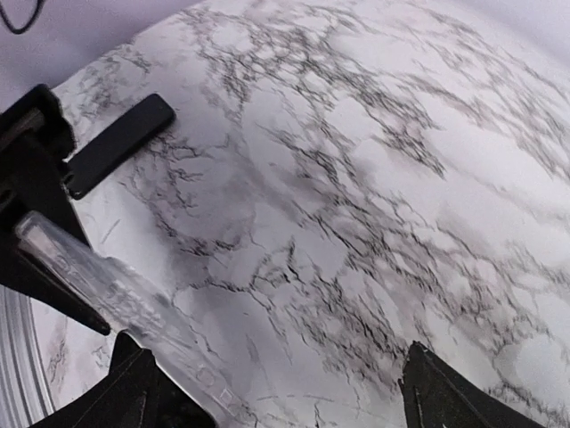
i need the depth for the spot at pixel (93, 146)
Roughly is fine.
The depth is 307mm.
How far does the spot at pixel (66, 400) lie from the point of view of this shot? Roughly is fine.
179mm or so.
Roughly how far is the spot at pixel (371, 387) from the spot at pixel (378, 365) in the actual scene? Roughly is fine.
About 15mm apart.
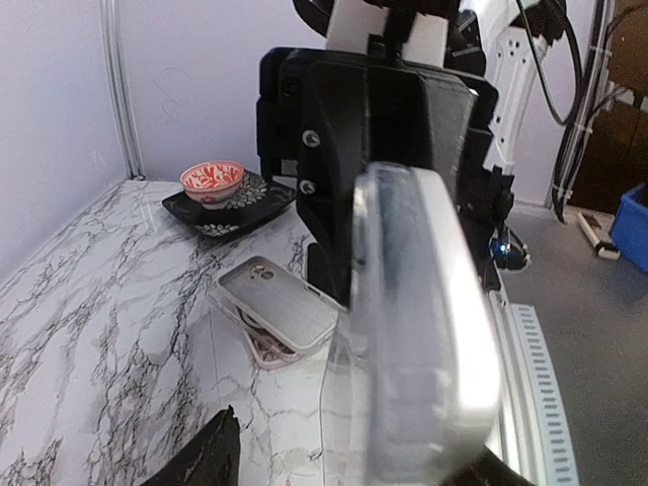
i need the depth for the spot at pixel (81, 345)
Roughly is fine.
The depth is 338mm.
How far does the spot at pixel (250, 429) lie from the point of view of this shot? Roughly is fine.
282mm or so.
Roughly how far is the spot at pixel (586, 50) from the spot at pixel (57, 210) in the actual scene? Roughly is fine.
About 1104mm apart.
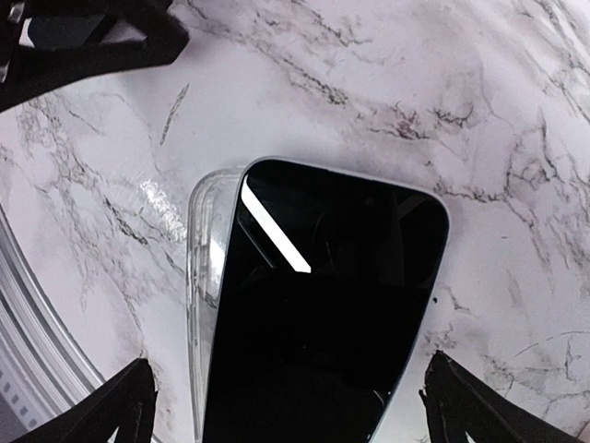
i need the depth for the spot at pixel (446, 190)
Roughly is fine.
The depth is 116mm.
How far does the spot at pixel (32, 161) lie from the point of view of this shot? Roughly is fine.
135mm or so.
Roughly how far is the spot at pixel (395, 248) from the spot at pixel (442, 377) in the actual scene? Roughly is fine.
About 45mm apart.
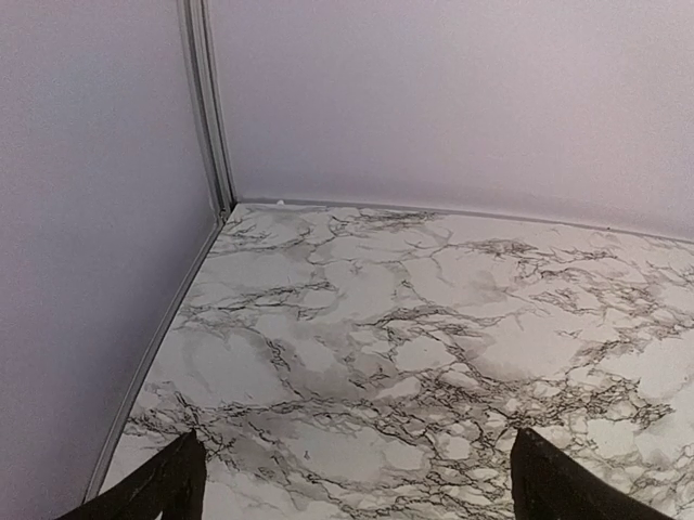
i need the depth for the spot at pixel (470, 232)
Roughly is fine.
The depth is 484mm.
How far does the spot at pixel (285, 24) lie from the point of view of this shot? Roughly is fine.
392mm or so.
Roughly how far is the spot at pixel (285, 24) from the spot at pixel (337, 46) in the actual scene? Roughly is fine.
About 74mm apart.
